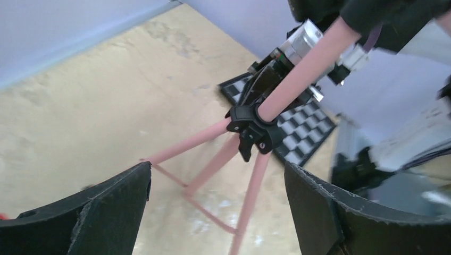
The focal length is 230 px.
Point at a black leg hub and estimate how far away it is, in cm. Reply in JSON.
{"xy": [260, 133], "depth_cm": 21.8}
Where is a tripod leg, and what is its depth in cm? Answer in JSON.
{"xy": [262, 160], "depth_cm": 23.8}
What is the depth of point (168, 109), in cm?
54.2
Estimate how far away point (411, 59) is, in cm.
65.3
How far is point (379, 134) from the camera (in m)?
0.845
